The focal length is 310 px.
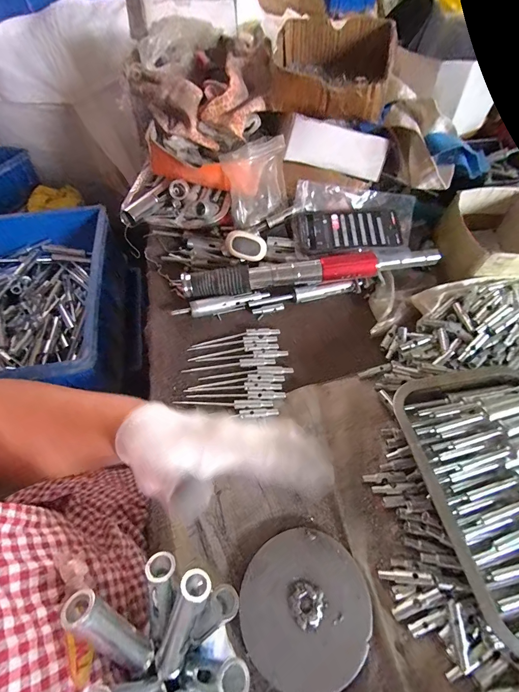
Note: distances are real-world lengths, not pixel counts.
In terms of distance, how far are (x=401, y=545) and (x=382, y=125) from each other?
603 millimetres

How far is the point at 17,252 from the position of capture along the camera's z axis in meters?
0.70

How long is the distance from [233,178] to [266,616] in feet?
1.87

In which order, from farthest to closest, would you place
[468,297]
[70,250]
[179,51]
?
[70,250] > [179,51] > [468,297]

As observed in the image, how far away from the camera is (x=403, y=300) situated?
0.50m

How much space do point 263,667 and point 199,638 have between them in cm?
12.8

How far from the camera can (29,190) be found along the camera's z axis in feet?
3.39

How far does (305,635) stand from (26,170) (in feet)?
4.41

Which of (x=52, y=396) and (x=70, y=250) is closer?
(x=52, y=396)

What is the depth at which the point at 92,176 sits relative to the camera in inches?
42.93

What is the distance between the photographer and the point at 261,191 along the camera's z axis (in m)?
0.55

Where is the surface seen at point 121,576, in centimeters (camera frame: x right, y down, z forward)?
(-10.8, 18.0, 24.6)

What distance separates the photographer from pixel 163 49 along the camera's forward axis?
0.52 metres

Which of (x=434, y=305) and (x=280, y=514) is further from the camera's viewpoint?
(x=434, y=305)

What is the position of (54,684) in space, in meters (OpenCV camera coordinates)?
(-0.107, 0.177, 0.164)

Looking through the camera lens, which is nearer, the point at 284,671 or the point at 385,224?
the point at 284,671

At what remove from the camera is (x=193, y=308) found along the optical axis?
1.547ft

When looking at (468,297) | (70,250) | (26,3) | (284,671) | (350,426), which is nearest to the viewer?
(284,671)

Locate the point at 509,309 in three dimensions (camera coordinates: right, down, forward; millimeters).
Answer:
(350, -51, 439)

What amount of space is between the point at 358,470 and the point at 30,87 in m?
1.23

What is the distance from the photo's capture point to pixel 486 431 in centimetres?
33.1

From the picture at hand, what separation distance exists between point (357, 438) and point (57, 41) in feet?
3.83

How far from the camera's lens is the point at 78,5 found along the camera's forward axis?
2.523 feet
